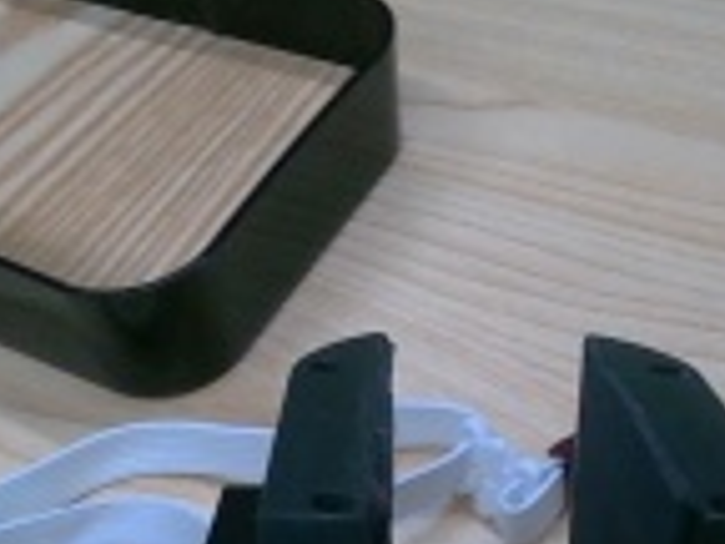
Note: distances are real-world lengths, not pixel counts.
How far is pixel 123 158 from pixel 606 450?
173mm

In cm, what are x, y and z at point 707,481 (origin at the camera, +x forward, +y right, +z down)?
(7.6, 2.5, 1.5)

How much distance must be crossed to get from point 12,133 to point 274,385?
3.76 inches

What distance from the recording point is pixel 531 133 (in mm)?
250

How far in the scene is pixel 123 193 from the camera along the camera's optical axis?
237 mm

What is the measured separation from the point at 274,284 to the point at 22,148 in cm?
7.6

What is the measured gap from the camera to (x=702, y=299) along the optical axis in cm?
21.1

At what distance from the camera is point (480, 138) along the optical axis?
251 millimetres

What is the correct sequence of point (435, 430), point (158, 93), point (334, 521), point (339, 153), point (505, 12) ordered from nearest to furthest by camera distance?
point (334, 521) < point (435, 430) < point (339, 153) < point (158, 93) < point (505, 12)

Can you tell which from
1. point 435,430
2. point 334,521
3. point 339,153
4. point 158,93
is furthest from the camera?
point 158,93

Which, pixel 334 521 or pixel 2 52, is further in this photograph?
pixel 2 52

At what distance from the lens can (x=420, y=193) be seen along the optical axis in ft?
0.789

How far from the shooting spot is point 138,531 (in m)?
0.185

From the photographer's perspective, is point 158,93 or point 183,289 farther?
point 158,93

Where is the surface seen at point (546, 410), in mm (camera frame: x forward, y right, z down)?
(197, 34, 25)

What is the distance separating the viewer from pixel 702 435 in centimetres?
8.3

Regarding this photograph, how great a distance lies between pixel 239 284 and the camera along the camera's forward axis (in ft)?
0.668

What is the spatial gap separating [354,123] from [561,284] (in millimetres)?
53

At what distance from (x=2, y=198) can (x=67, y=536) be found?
8.8 centimetres

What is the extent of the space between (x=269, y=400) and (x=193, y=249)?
1.47 inches

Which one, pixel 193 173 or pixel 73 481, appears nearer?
pixel 73 481

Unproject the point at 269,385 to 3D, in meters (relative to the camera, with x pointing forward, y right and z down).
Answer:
(0.208, -0.018, 0.022)

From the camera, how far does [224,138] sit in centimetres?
24.6
